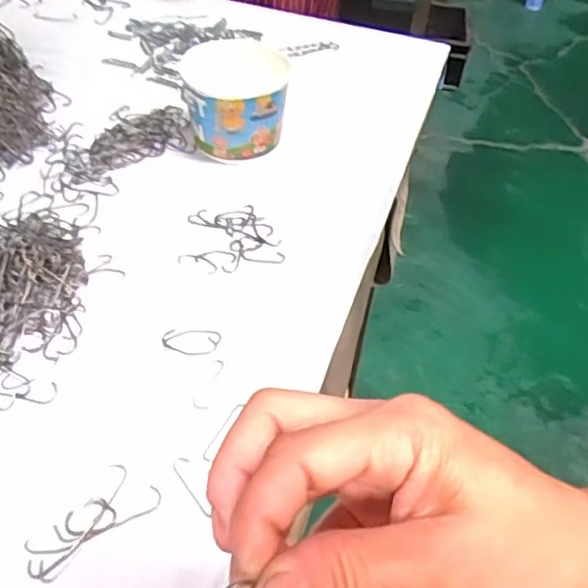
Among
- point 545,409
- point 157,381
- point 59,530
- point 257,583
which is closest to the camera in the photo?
point 257,583

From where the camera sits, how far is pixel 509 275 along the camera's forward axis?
1.546m

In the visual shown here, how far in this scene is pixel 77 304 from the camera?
45.0 centimetres

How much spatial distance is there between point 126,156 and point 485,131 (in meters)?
1.657

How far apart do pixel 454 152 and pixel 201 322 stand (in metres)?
1.603

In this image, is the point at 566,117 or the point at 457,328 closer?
the point at 457,328

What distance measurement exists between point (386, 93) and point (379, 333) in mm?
779

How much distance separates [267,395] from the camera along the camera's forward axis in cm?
20.9

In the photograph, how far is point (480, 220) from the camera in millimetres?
1694

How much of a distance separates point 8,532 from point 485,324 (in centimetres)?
125.0

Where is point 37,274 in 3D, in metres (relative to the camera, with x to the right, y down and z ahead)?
(-0.181, -0.014, 0.449)

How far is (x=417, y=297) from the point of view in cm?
148.6

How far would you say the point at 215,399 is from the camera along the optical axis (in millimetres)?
406

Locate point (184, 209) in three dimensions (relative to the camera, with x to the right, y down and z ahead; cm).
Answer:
(-9.0, -6.9, 52.4)

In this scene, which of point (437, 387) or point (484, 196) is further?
point (484, 196)

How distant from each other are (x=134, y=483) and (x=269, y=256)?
0.200 metres

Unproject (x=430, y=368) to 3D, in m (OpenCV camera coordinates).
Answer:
(0.290, 0.160, 1.363)

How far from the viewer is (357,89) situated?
70.1cm

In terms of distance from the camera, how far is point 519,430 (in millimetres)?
1265

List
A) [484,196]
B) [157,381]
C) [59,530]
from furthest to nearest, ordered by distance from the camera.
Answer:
1. [484,196]
2. [157,381]
3. [59,530]

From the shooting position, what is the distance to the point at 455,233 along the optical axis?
1.662 meters

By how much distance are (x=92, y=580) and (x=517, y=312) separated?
4.292 feet

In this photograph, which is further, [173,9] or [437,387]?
[437,387]
